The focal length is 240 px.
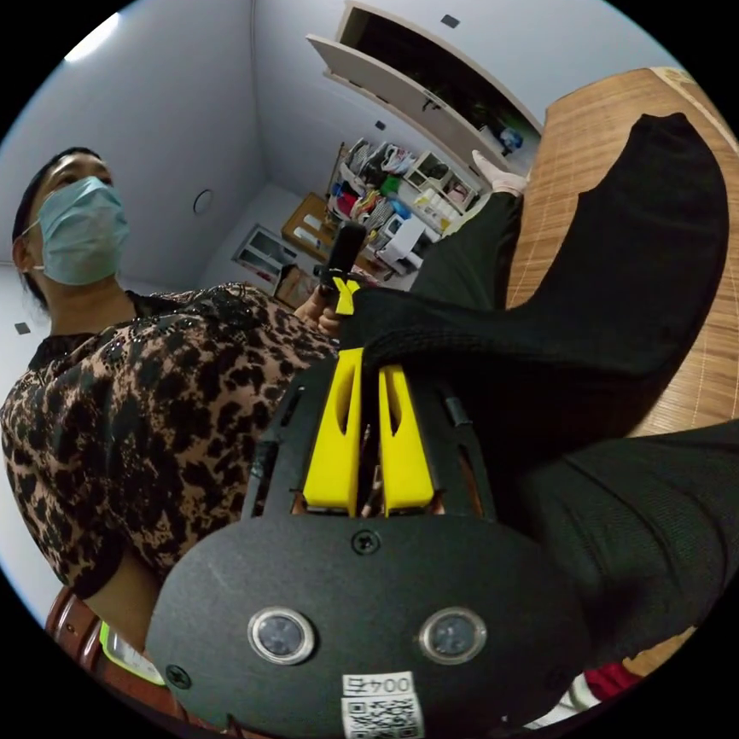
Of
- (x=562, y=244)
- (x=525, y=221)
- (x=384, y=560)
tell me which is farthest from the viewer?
(x=525, y=221)

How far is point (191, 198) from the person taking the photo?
8.132ft

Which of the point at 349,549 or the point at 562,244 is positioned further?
the point at 562,244

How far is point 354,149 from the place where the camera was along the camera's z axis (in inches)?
83.94

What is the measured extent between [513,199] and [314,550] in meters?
0.943

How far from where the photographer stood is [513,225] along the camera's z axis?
1.812ft

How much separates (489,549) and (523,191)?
3.296ft

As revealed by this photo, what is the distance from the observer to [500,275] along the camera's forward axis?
20.58 inches

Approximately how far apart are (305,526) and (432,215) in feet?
9.919

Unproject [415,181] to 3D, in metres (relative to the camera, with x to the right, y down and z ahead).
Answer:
(0.509, -2.113, 2.153)

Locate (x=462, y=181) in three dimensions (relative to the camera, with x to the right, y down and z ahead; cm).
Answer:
(106.0, -215.0, 209.3)

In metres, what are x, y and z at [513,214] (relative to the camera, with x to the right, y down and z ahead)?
(0.443, -0.474, 0.558)

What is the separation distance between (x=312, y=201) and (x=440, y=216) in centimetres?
306.9

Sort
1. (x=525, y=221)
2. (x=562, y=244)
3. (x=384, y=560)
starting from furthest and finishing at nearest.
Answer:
(x=525, y=221), (x=562, y=244), (x=384, y=560)

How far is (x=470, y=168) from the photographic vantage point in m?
1.902

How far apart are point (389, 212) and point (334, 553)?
10.029ft

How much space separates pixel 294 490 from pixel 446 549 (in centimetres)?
4.4

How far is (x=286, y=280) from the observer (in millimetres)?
4344

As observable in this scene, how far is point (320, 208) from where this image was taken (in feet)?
13.253

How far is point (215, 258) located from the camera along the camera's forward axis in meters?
4.337

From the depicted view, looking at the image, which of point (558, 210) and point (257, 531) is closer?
point (257, 531)

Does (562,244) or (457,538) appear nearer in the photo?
(457,538)

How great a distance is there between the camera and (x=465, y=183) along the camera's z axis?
2099mm
